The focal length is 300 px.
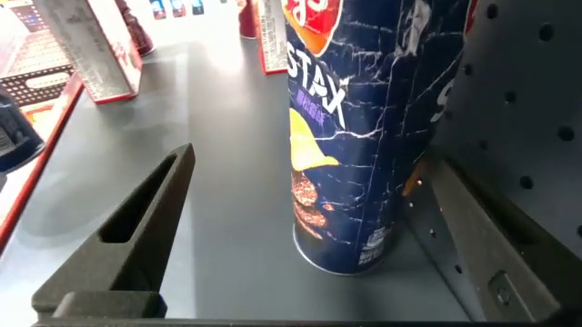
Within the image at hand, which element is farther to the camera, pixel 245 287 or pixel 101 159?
pixel 101 159

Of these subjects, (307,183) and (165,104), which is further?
(165,104)

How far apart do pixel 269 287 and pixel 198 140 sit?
18.2 centimetres

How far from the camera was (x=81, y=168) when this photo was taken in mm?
296

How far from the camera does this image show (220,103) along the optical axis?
0.369 meters

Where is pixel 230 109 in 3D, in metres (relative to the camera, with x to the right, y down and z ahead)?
(-0.070, -0.064, 0.358)

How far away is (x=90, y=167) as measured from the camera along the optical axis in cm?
29.7

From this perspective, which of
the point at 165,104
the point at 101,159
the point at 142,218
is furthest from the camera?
the point at 165,104

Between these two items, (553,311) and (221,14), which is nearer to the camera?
(553,311)

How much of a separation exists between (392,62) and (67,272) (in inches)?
3.89

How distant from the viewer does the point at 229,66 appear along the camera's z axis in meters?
0.432

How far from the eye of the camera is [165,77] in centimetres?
42.2

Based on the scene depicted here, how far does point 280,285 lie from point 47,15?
1.104 ft

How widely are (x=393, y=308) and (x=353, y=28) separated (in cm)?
18.1

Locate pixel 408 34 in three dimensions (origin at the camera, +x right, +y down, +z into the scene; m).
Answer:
(0.032, -0.034, 0.080)

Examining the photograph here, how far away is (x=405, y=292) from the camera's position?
20.0 cm

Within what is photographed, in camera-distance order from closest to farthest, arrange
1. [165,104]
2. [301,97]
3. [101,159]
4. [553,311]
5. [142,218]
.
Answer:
[553,311], [142,218], [301,97], [101,159], [165,104]

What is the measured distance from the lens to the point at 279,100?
367 millimetres

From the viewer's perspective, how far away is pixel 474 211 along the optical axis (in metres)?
0.089

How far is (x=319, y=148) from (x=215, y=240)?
0.492 feet

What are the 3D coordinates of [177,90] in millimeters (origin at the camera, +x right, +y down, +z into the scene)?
(-149, -97, 397)

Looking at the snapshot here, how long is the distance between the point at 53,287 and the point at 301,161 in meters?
0.097

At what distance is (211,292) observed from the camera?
8.12 inches
